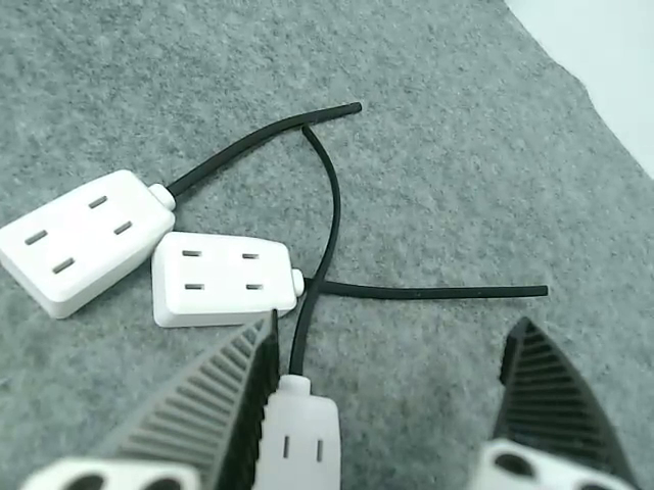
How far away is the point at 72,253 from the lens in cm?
14.3

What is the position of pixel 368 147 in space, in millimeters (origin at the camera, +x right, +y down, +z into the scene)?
(24, -54, 250)

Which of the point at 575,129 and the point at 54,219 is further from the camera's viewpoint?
the point at 575,129

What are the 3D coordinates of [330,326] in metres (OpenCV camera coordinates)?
(0.002, 0.034, 0.196)

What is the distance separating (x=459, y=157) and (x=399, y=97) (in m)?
0.052

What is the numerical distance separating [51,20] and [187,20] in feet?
0.199

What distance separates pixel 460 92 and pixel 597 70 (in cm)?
15.2

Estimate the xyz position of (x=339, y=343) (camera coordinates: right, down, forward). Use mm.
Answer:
(6, 41, 195)

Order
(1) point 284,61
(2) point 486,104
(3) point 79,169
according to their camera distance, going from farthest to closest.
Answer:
(2) point 486,104 → (1) point 284,61 → (3) point 79,169

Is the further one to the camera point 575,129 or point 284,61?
point 575,129

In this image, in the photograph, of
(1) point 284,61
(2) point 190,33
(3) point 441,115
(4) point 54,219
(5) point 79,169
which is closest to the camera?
(4) point 54,219

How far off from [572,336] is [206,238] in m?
0.214

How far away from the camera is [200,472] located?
0.075 m

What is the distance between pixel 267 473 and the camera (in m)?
0.142

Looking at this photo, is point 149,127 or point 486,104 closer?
point 149,127

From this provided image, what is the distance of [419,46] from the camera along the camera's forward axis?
0.312 metres

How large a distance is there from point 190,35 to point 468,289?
18.4 cm

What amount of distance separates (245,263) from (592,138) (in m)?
0.328

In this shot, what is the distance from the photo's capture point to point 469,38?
1.134ft

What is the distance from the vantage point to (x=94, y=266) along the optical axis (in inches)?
5.69

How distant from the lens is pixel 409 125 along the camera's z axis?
0.898 feet

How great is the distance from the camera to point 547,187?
1.022 feet

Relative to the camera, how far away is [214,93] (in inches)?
8.59
